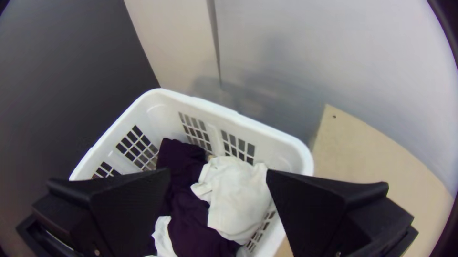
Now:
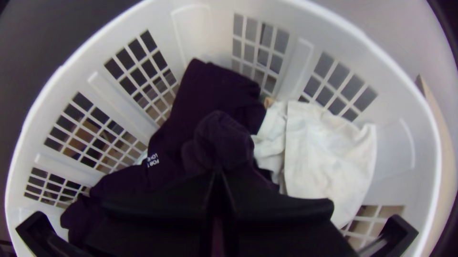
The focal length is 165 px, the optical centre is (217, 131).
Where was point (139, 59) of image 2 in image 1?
[133, 142]
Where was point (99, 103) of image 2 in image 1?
[115, 166]
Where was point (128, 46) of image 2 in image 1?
[126, 136]
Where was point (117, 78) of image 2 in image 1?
[123, 153]
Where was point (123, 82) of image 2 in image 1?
[127, 155]
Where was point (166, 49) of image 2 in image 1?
[148, 134]
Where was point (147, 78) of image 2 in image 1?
[140, 151]
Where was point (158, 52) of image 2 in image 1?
[144, 136]
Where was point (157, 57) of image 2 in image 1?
[144, 139]
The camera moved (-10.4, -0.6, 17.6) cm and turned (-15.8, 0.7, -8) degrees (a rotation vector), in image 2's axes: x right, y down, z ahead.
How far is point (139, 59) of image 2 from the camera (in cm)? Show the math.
In image 1: (133, 142)
Lens distortion: too large to triangulate
Depth ≈ 20.2 cm
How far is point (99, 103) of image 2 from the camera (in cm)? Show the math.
In image 1: (115, 166)
Lens distortion: too large to triangulate
Depth ≈ 18.9 cm
